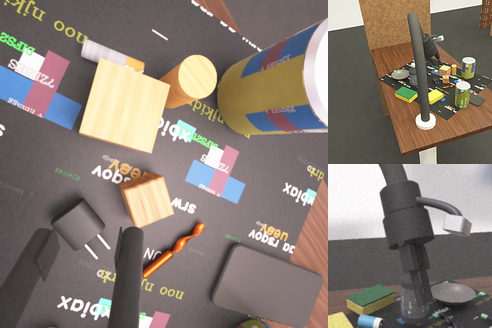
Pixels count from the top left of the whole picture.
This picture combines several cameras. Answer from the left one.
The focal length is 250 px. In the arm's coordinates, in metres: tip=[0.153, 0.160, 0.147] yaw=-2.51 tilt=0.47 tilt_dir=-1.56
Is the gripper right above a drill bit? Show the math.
Drill bit: pixel (169, 252)
Where the gripper would land: (85, 193)
Gap right in the image: about 0.075 m
Gap up in the image: about -0.061 m
Image right, in the arm's axes = (cos(yaw), sin(yaw)) = (cos(-2.51), sin(-2.51)) = (-0.807, -0.590)
Image up, in the arm's axes = (-sin(yaw), cos(yaw)) = (0.590, -0.807)
Move = gap right * image right + gap up * image up = 0.075 * (-0.807, -0.590) + (-0.061) * (0.590, -0.807) = (-0.097, 0.005) m
Goal = tip + move = (0.153, 0.160) + (-0.097, 0.005) = (0.056, 0.165) m
Distance to move = sqrt((-0.097)^2 + 0.005^2) = 0.097 m
Lined up (within 0.02 m)? 0.097 >= 0.02, so no
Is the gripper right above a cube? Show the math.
Cube: pixel (146, 199)
Where the gripper would land: (85, 193)
Gap right in the image: about 0.046 m
Gap up in the image: about -0.001 m
Image right, in the arm's axes = (cos(yaw), sin(yaw)) = (cos(-2.51), sin(-2.51)) = (-0.807, -0.590)
Image up, in the arm's axes = (-sin(yaw), cos(yaw)) = (0.590, -0.807)
Move = gap right * image right + gap up * image up = 0.046 * (-0.807, -0.590) + (-0.001) * (0.590, -0.807) = (-0.038, -0.026) m
Goal = tip + move = (0.153, 0.160) + (-0.038, -0.026) = (0.115, 0.134) m
Distance to move = sqrt((-0.038)^2 + (-0.026)^2) = 0.046 m
Lined up (within 0.02 m)? 0.046 >= 0.02, so no
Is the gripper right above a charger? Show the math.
Charger: pixel (79, 225)
Where the gripper would land: (85, 193)
Gap right in the image: about -0.006 m
Gap up in the image: about -0.022 m
Image right, in the arm's axes = (cos(yaw), sin(yaw)) = (cos(-2.51), sin(-2.51)) = (-0.807, -0.590)
Image up, in the arm's axes = (-sin(yaw), cos(yaw)) = (0.590, -0.807)
Move = gap right * image right + gap up * image up = -0.006 * (-0.807, -0.590) + (-0.022) * (0.590, -0.807) = (-0.008, 0.021) m
Goal = tip + move = (0.153, 0.160) + (-0.008, 0.021) = (0.145, 0.181) m
Distance to move = sqrt((-0.008)^2 + 0.021^2) = 0.022 m
Lined up (within 0.02 m)? 0.022 >= 0.02, so no
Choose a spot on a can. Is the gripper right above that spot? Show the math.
Can: pixel (279, 86)
Where the gripper would land: (85, 193)
Gap right in the image: about 0.125 m
Gap up in the image: about 0.082 m
Image right, in the arm's axes = (cos(yaw), sin(yaw)) = (cos(-2.51), sin(-2.51)) = (-0.807, -0.590)
Image up, in the arm's axes = (-sin(yaw), cos(yaw)) = (0.590, -0.807)
Move = gap right * image right + gap up * image up = 0.125 * (-0.807, -0.590) + 0.082 * (0.590, -0.807) = (-0.052, -0.140) m
Goal = tip + move = (0.153, 0.160) + (-0.052, -0.140) = (0.101, 0.020) m
Distance to move = sqrt((-0.052)^2 + (-0.140)^2) = 0.149 m
Lined up (within 0.02 m)? 0.149 >= 0.02, so no
